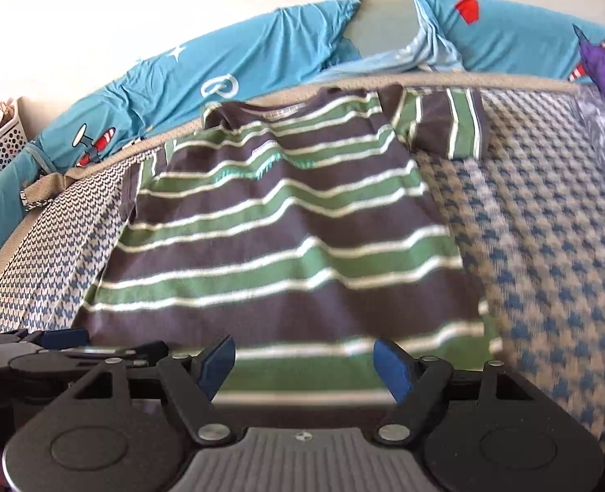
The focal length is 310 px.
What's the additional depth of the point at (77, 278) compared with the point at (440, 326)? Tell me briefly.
by 14.5cm
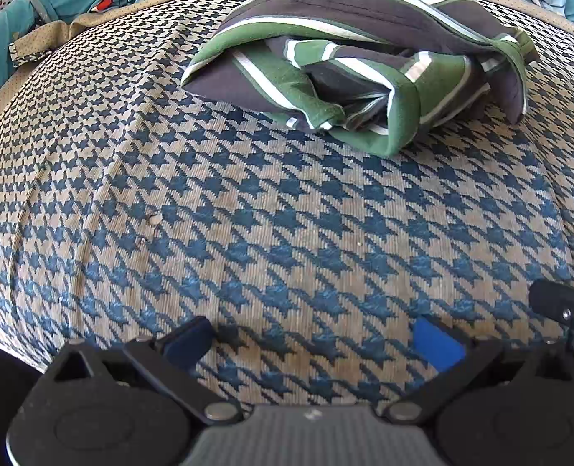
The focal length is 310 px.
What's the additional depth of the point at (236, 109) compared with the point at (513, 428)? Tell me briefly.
by 21.8cm
